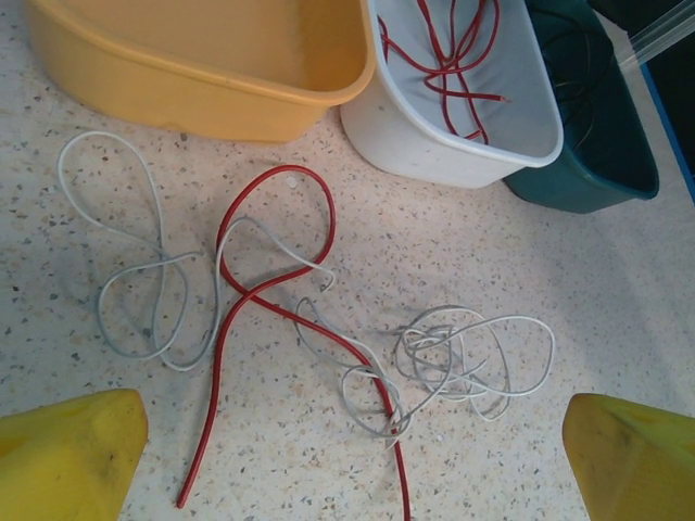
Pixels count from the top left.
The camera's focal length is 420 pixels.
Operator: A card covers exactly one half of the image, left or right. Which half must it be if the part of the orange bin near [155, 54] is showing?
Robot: Right.
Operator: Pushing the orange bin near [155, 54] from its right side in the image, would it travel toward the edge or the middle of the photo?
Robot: The edge.
